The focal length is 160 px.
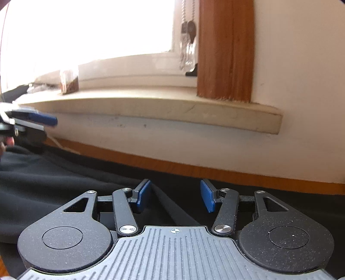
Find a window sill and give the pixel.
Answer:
(151, 106)

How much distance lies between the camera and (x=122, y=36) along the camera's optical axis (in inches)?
12.59

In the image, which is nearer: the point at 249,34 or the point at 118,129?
the point at 249,34

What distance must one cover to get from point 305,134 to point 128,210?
0.264m

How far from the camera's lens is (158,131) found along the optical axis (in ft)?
0.861

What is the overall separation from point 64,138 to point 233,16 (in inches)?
16.65

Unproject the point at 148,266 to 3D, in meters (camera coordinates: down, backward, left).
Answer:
(0.038, -0.040, 0.007)

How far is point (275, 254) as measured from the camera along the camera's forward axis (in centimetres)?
3.9

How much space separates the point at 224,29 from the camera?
0.159 metres

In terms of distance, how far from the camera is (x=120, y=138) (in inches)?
11.47

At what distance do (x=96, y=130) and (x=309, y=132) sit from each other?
1.269 feet

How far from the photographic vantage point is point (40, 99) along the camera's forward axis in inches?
10.81

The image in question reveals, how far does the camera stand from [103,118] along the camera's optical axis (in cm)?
28.5

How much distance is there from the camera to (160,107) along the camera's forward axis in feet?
0.726

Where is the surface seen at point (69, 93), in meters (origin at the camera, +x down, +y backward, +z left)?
(-0.122, -0.304, 0.235)

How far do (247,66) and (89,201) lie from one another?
21.3 centimetres

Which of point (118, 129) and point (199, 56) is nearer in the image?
point (199, 56)

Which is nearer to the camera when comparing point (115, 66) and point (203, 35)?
point (203, 35)
